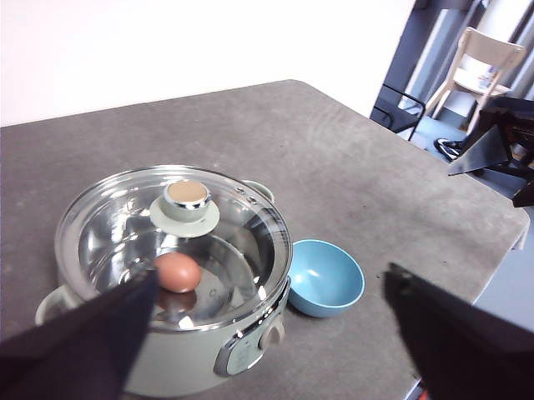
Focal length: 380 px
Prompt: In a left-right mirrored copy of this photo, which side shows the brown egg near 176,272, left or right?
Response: right

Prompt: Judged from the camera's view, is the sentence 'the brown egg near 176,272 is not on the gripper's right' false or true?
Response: true

